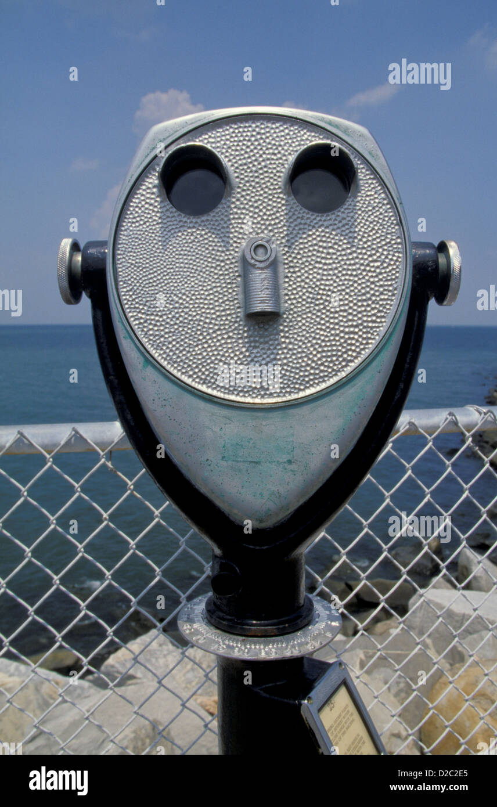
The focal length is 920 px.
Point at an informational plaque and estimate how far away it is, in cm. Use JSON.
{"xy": [339, 716], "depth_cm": 95.0}
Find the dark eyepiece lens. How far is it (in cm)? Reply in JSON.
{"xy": [194, 180], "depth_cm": 94.8}
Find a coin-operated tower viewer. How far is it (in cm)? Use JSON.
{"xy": [260, 378], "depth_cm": 90.8}
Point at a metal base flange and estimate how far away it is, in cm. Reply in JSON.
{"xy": [258, 644], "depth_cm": 93.6}
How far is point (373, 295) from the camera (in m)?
0.93
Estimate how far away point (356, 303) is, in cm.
92.3
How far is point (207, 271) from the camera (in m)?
0.91
